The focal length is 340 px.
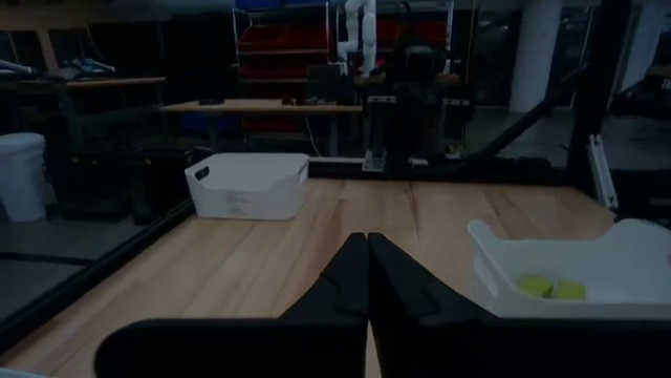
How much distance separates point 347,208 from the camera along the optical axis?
2.026 feet

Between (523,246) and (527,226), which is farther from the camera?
(527,226)

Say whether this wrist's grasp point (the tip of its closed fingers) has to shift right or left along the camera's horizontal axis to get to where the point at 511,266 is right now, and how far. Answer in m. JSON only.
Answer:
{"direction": "right", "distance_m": 0.179}

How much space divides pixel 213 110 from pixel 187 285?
8.727 feet

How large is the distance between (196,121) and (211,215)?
320.5 centimetres

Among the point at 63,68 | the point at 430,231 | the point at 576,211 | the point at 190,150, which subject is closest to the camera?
the point at 430,231

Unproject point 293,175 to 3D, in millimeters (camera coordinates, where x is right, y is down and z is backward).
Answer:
(-73, -26, -552)

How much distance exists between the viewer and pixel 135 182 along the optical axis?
96.20 inches

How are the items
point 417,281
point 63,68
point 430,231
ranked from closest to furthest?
1. point 417,281
2. point 430,231
3. point 63,68

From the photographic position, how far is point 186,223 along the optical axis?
22.62 inches

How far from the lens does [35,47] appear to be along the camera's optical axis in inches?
141.82

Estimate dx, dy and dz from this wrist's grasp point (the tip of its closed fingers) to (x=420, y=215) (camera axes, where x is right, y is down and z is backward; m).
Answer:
(0.132, 0.021, -0.471)

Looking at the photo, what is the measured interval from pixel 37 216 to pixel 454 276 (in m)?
3.275

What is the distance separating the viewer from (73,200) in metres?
2.544

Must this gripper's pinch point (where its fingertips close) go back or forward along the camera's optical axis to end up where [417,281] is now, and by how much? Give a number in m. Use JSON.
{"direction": "back", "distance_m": 0.038}

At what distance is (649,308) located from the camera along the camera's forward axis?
240 millimetres

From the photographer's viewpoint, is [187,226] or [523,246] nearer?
[523,246]

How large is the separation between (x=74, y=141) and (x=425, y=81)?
3319 mm

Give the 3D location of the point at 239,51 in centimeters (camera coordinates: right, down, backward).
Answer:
(-103.8, -147.7, -356.8)

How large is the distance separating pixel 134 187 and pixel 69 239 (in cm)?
53.3

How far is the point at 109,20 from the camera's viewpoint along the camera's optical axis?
3799 mm

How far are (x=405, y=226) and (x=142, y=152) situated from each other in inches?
94.59

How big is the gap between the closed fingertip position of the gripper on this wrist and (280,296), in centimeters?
30.3

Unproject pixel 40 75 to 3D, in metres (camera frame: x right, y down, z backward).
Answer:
(-2.619, -1.029, -2.958)

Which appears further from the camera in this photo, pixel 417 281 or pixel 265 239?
pixel 265 239

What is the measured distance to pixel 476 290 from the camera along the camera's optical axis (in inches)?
14.09

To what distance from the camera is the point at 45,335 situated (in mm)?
336
